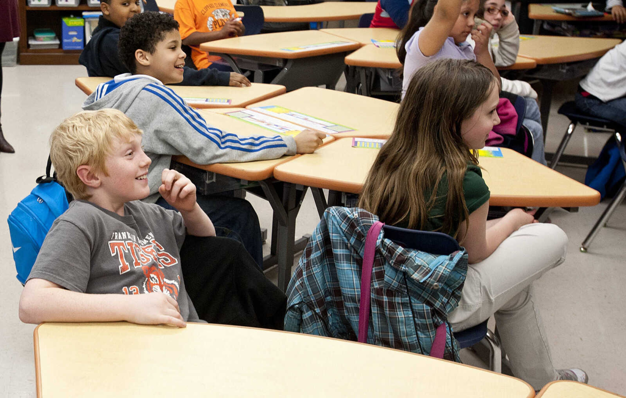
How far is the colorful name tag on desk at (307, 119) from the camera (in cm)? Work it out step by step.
Edge pixels: (250, 108), (353, 130)
Physical size ≈ 38.3 cm
Apparent size = √((353 − 250)² + (130 − 108)²) = 105 px
Focal length ≈ 610 px
Distance = focal length × physical size / apparent size = 610 × 38.3 / 105 = 222.5 cm
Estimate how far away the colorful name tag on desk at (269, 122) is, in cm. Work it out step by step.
Edge pixels: (231, 111), (298, 133)
Physical size ≈ 24.9 cm
Apparent size = √((298 − 231)² + (133 − 111)²) = 71 px
Distance = focal length × physical size / apparent size = 610 × 24.9 / 71 = 213.9 cm
